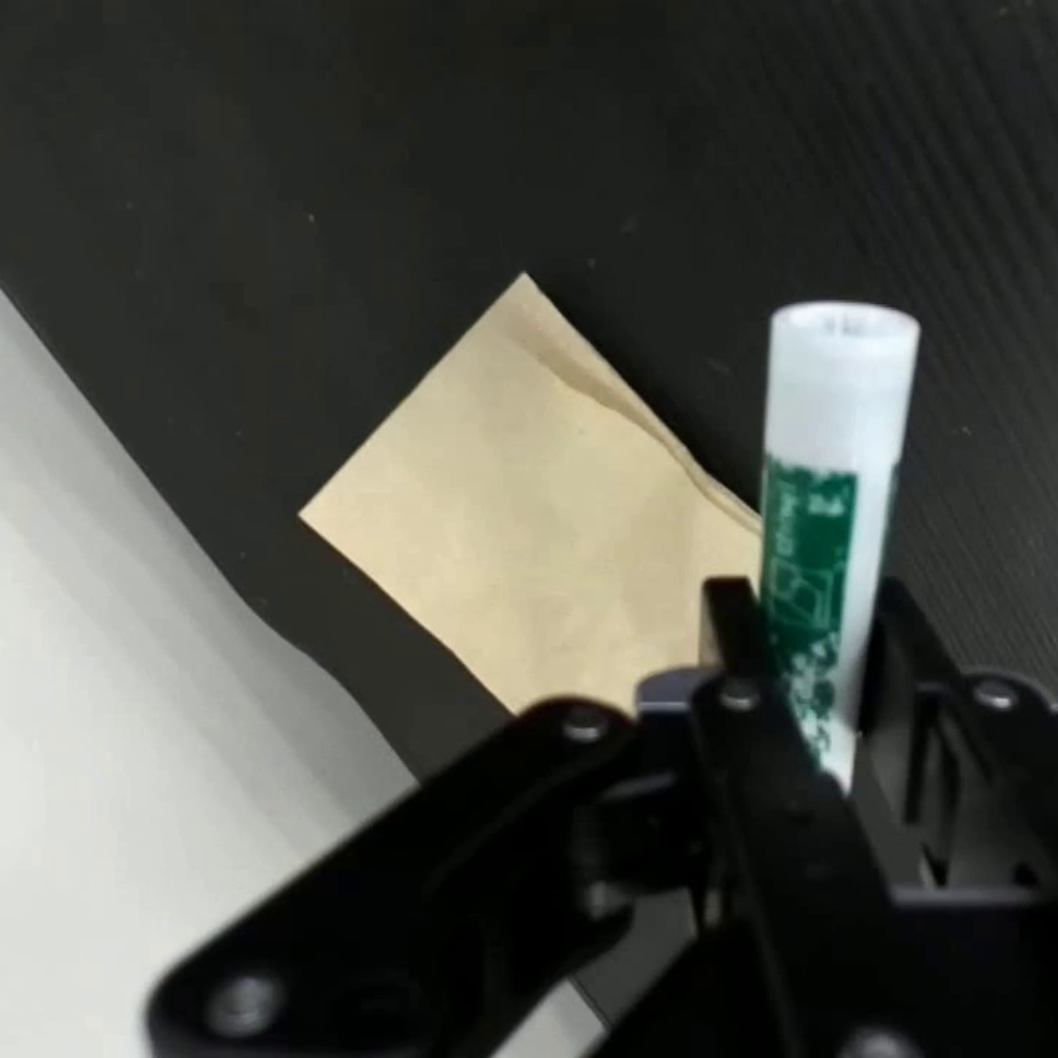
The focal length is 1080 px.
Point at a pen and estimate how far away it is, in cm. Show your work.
Pixel: (823, 425)
Opposite edges: (763, 534), (881, 551)
Size in pixels = sqrt((881 - 763)^2 + (551 - 534)^2) = 119 px
Actual size ≈ 1.5 cm
Distance = focal length * actual size / size in pixels = 1080 * 1.5 / 119 = 13.6 cm
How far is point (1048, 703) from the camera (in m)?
0.127
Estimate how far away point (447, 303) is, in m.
0.298
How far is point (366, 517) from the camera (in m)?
0.330
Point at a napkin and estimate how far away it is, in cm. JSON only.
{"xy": [538, 516], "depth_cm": 31.4}
